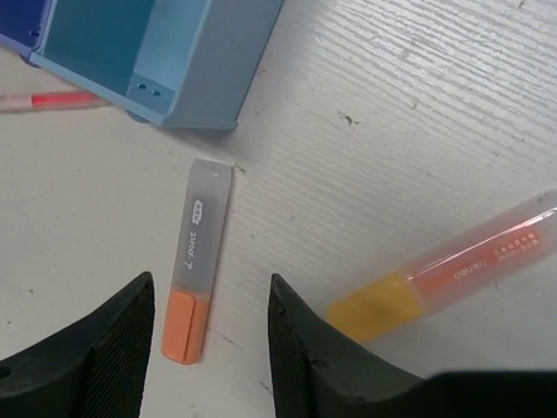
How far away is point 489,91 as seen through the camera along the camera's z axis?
0.740ft

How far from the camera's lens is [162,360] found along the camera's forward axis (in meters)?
0.30

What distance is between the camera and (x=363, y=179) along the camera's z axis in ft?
0.81

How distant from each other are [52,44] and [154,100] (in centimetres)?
5.3

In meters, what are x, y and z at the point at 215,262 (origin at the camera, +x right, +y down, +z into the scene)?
(-0.035, 0.029, 0.269)

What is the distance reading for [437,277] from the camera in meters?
0.23

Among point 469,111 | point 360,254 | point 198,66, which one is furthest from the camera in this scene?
point 360,254

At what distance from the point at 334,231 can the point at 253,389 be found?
4.08 inches

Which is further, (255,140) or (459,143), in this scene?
(255,140)

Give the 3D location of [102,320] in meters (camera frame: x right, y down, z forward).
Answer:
(-0.038, 0.024, 0.102)

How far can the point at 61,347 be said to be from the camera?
0.09 metres

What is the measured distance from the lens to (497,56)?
0.22m

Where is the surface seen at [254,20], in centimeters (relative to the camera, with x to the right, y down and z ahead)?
(-1.1, -8.5, 22.7)

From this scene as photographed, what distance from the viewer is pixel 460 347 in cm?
24.2

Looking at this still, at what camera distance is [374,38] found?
0.24 metres

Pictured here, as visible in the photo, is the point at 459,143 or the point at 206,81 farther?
the point at 459,143

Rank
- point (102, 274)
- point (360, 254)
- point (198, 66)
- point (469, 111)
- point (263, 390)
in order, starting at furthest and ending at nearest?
point (102, 274)
point (263, 390)
point (360, 254)
point (469, 111)
point (198, 66)

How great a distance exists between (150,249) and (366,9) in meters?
0.17

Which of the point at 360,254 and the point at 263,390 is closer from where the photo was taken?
the point at 360,254

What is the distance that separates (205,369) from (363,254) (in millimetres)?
117

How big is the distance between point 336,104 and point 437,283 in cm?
9.7

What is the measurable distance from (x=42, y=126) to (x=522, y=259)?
0.914 feet

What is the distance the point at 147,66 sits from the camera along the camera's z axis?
0.27m
